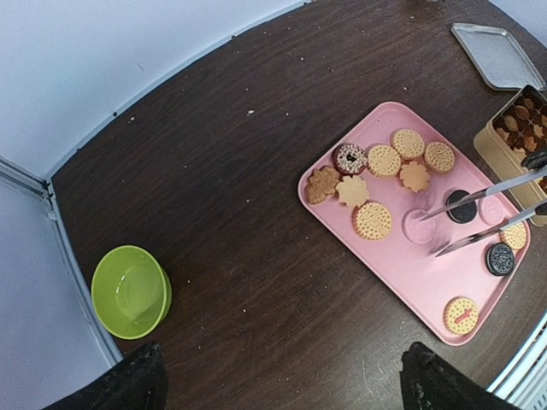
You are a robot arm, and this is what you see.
Which side of the black disc near 500,256 are the gripper jaws on in the image, right or left?
=> Left
where is the pink tray near 426,281 relative to the black disc near 500,256 in camera left/right, up/down, forward/back terms?
=> Left by 4.5 in, down by 1.1 in, forward by 0.6 in
Does the pink disc near 419,231 fall outside a 30 in radius around the gripper's fingertips? (yes/no)
=> No
